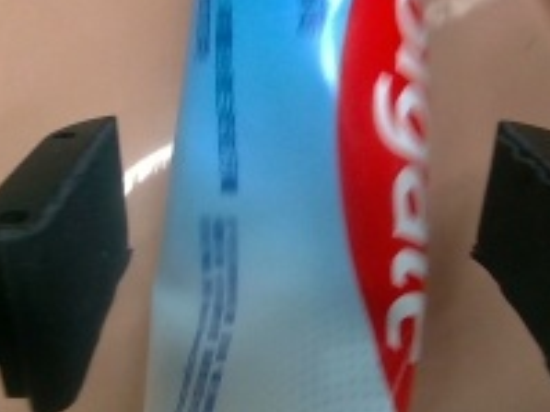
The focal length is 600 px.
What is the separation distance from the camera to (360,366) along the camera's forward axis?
0.09 meters

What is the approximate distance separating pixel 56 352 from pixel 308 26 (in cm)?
6.1

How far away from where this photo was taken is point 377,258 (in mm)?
92

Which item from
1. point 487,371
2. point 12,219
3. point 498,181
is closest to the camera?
point 12,219

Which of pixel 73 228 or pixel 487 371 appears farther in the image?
pixel 487 371

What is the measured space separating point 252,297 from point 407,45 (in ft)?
0.15

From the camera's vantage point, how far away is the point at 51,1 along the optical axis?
0.444 feet

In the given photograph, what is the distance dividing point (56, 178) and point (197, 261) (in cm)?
2.5

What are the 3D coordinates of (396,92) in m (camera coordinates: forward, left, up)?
(0.092, -0.018, 0.017)

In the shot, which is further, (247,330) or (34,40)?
(34,40)

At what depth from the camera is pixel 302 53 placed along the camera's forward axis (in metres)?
0.09

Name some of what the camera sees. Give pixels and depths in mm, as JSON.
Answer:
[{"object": "toothpaste tube", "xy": [288, 250], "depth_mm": 93}]

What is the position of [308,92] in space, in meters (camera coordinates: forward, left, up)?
(0.092, -0.005, 0.017)

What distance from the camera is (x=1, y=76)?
0.13m

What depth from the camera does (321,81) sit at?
92mm

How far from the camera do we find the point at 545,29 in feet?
0.44

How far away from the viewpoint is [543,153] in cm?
9.4
